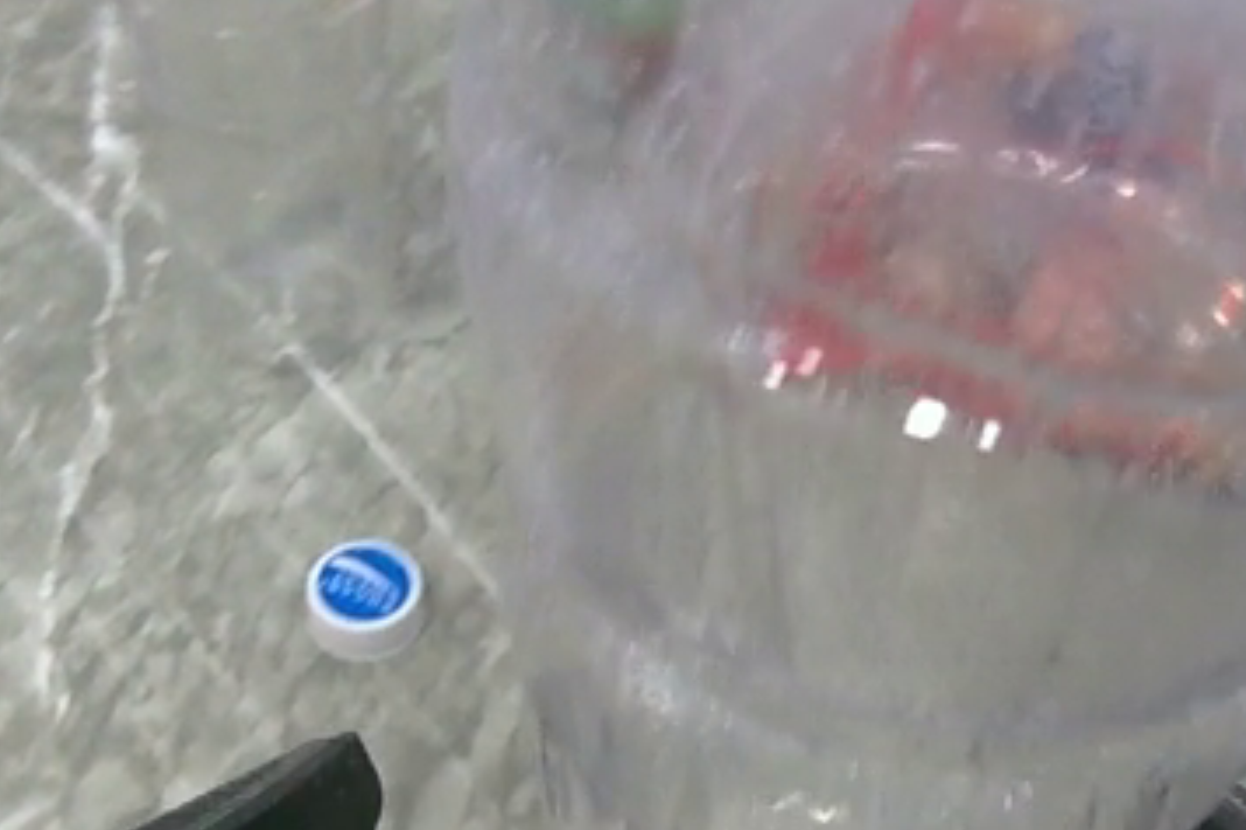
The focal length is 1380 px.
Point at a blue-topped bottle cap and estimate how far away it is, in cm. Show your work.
Pixel: (362, 593)
Edge pixels: (365, 541), (365, 660)
Span in the image = 660 - 541 = 119 px
Actual span ≈ 3.2 cm
Distance = focal length × actual span / span in the image = 1380 × 3.2 / 119 = 37.1 cm
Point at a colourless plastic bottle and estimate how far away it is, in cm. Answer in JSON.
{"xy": [229, 131], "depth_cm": 43.9}
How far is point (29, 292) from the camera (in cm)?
41.4
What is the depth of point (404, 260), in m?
0.45
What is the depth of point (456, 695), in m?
0.37
